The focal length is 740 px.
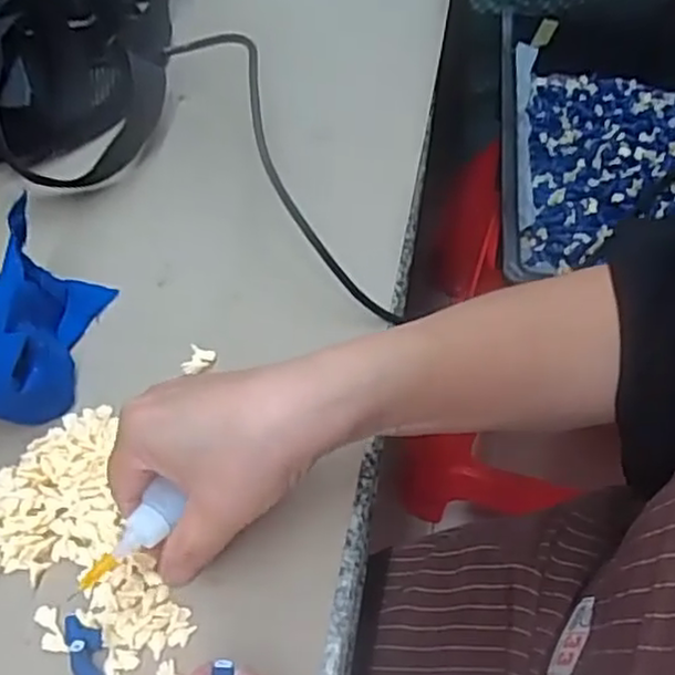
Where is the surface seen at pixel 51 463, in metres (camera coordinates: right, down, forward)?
(-0.139, 0.063, 0.368)

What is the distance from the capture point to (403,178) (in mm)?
776

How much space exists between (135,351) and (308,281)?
0.360ft

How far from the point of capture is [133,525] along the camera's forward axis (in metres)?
0.312

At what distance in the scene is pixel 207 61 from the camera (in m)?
0.545

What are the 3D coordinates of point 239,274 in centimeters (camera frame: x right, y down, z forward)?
(-5.7, -3.5, 46.1)

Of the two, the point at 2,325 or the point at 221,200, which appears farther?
the point at 221,200

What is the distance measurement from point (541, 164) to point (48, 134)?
56.6 centimetres

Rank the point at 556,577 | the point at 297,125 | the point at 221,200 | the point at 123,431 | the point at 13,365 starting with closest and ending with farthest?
1. the point at 123,431
2. the point at 13,365
3. the point at 556,577
4. the point at 221,200
5. the point at 297,125

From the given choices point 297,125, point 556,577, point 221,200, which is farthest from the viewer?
point 297,125

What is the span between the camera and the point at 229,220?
489mm

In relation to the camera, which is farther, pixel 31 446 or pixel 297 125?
pixel 297 125

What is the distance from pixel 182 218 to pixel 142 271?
50mm

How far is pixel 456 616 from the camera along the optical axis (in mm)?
417

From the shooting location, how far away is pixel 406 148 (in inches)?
29.85

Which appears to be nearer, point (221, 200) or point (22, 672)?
point (22, 672)

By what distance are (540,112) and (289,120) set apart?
359 millimetres

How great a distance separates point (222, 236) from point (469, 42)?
2.392ft

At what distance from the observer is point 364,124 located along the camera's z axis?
74.2 cm

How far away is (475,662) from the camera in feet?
1.324

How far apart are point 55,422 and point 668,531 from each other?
0.987ft

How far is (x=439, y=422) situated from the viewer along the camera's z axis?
0.342m

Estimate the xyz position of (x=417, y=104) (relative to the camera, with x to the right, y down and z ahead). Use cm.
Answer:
(7.8, -21.3, 73.2)
